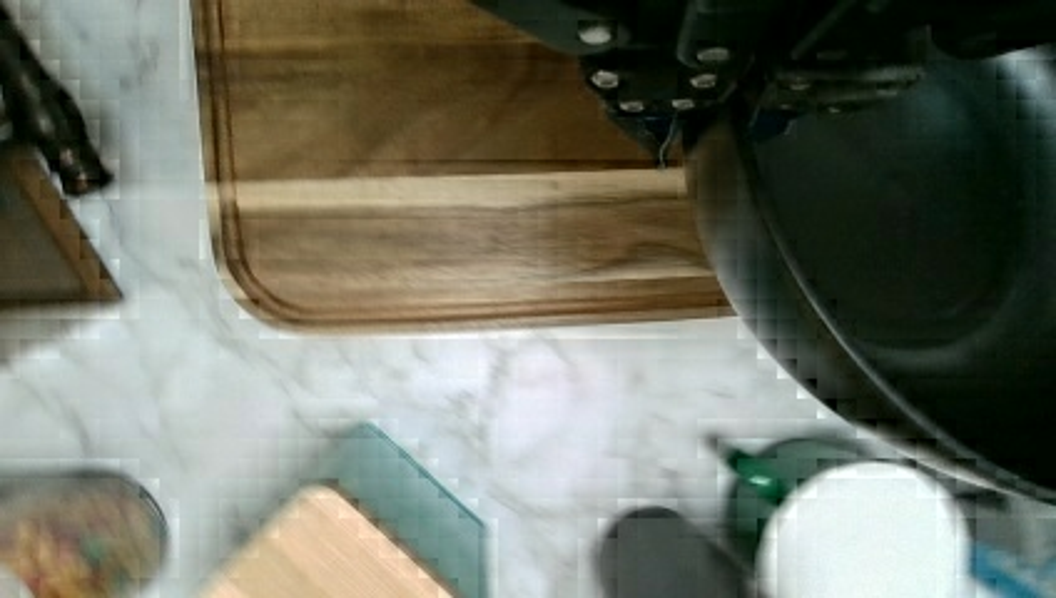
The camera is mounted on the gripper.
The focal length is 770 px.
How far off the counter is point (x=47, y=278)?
Around 1.7 in.
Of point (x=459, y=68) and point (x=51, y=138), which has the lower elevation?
Point (x=459, y=68).
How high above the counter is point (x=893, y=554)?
Around 3.4 in.
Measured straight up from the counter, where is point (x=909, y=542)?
Around 3.4 in.
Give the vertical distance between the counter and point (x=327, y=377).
Around 0.0 in.
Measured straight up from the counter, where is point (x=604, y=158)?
Around 0.6 in.
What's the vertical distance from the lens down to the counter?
Around 18.0 in.
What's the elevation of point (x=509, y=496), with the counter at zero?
Around 0.0 in.
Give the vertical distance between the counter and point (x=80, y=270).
Around 0.6 in.
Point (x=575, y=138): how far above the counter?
Around 0.6 in.
